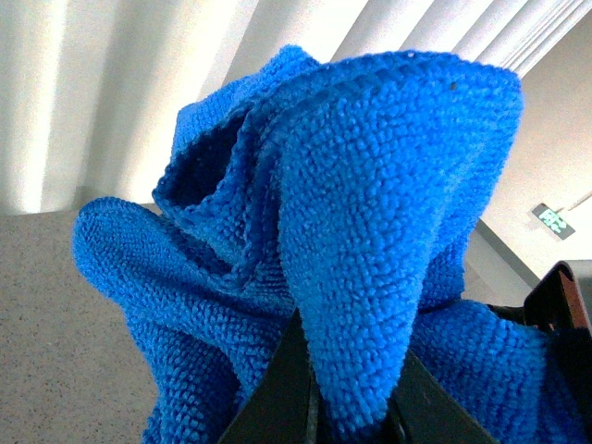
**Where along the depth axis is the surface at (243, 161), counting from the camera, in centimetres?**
7.9 cm

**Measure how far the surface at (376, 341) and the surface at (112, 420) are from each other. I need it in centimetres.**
41.9 cm

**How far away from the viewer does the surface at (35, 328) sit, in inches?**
16.0 in

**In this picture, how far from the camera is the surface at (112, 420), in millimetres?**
381 mm

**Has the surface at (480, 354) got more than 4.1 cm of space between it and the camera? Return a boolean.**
true

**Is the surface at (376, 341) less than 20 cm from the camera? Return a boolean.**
true

